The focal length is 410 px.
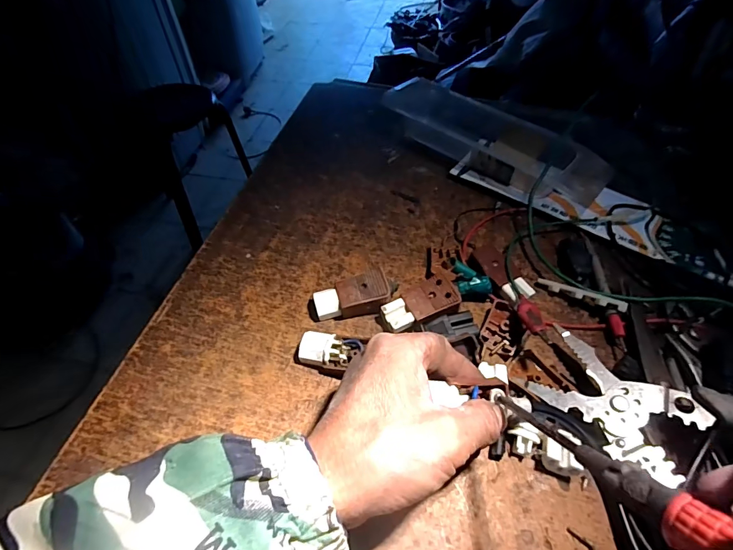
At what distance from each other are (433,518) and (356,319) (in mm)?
145

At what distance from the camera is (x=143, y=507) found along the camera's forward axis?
0.529ft

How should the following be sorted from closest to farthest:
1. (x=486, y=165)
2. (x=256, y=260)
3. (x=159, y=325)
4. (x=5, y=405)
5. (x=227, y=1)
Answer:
(x=159, y=325), (x=256, y=260), (x=486, y=165), (x=5, y=405), (x=227, y=1)

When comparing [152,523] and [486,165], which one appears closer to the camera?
[152,523]

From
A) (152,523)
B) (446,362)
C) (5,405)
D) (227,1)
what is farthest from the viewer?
(227,1)

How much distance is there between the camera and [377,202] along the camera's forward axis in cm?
40.9

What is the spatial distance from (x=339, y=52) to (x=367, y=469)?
9.245 feet

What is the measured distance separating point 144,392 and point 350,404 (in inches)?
6.41

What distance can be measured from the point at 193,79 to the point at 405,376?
1958 millimetres

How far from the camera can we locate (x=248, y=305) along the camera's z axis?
327mm

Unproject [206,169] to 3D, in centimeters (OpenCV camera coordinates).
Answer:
(-72.4, -47.5, 184.2)

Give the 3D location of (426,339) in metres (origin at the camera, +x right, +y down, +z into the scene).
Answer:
(0.036, 0.039, 0.244)

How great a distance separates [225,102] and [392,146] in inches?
75.64

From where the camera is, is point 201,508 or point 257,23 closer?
point 201,508

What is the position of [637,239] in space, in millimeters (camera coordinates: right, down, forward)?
(252, -33, 378)

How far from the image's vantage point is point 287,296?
0.334 m

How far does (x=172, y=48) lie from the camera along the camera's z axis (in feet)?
5.232

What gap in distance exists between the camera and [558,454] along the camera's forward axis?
0.253 m

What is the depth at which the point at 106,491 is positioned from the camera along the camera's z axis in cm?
17.5

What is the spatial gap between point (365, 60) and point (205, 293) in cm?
247.4

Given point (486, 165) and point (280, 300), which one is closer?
point (280, 300)

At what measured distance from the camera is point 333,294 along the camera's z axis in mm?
320

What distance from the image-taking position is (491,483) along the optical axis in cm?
25.4
